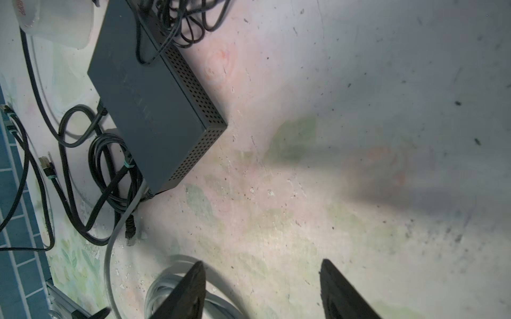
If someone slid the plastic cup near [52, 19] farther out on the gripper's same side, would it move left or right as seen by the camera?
left
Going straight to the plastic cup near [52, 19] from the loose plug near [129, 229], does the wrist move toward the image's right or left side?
left
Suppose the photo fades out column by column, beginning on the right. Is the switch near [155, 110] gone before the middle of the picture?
no
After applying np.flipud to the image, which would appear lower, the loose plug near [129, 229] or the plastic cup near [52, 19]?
the plastic cup
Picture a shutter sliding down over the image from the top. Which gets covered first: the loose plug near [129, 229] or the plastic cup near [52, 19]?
the plastic cup
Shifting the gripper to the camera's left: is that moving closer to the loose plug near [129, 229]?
yes
